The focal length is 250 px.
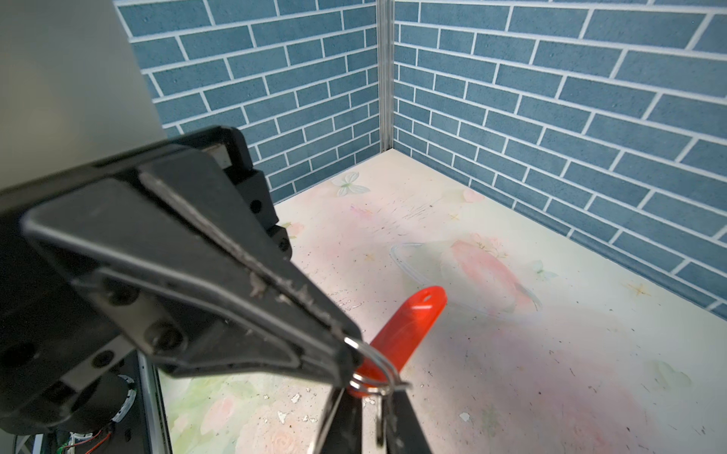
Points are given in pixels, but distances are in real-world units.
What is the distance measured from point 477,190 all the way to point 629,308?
14.61 inches

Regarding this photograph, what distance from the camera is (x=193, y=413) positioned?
0.342m

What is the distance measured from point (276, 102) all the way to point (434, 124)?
402mm

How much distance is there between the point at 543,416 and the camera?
1.055 ft

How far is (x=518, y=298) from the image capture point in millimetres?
436

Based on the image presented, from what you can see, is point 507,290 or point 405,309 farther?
point 507,290

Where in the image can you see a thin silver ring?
(383, 361)

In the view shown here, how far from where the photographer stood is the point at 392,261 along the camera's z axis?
501mm

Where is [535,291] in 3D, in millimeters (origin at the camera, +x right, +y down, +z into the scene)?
(286, 87, 442)

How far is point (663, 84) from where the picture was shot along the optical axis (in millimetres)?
356

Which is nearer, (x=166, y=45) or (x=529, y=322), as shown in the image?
(x=529, y=322)

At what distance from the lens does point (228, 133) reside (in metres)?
0.103

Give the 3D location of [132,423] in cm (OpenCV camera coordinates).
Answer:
(-30.9, 22.5, 33.1)

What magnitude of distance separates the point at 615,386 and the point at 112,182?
51.7cm

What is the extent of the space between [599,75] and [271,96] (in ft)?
1.996

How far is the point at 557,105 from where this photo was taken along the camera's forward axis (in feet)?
1.512

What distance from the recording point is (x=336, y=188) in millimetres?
681

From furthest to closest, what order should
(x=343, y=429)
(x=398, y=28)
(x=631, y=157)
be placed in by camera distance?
(x=398, y=28) > (x=631, y=157) > (x=343, y=429)

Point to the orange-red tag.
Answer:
[409, 326]
